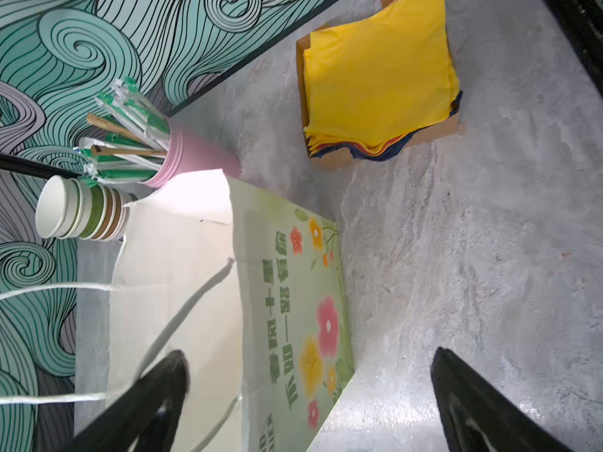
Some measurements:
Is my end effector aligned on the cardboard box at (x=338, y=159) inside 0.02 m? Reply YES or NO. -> NO.
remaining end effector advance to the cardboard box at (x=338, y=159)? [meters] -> 0.338 m.
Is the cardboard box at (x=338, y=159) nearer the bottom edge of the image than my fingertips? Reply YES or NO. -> NO.
